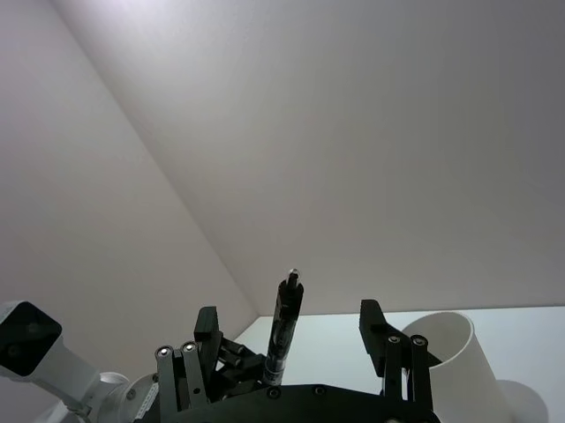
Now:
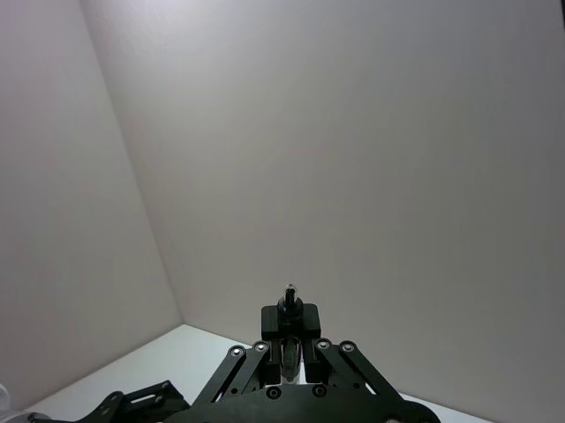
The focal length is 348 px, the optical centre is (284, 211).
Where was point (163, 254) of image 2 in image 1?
[227, 257]
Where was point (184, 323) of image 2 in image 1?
[260, 316]
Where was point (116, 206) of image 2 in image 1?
[173, 225]
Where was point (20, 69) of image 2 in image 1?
[64, 126]
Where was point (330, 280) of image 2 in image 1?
[389, 225]
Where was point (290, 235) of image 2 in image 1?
[338, 195]
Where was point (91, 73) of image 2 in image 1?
[120, 113]
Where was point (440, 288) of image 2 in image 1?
[500, 193]
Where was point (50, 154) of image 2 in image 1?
[107, 192]
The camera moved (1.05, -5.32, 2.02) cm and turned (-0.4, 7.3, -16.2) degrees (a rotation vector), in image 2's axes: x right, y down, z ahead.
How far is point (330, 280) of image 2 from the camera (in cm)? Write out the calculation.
Same point in image 1: (389, 225)
Lens distortion: small
With the camera's turn undone = (389, 225) rotated by (0.4, -7.3, 16.2) degrees = (335, 244)
Parallax in y = 244 - 280 = -36 px
Pixels from centre = 244 - 211 = 33 px
Depth = (focal length × move down - pixels from centre × move ahead) / parallax = (348 × (-5.32) - 33 × 2.02) / (-36) = (-1851.36 - 66.66) / (-36) = -1918.02 / (-36) = 53.3 cm
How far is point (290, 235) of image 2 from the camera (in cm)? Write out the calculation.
Same point in image 1: (338, 195)
Lens distortion: small
With the camera's turn undone = (338, 195) rotated by (0.4, -7.3, 16.2) degrees = (296, 202)
Parallax in y = 202 - 235 = -33 px
Pixels from centre = 202 - 211 = -9 px
Depth = (focal length × move down - pixels from centre × move ahead) / parallax = (348 × (-5.32) - (-9) × 2.02) / (-33) = (-1851.36 - (-18.18)) / (-33) = -1833.18 / (-33) = 55.6 cm
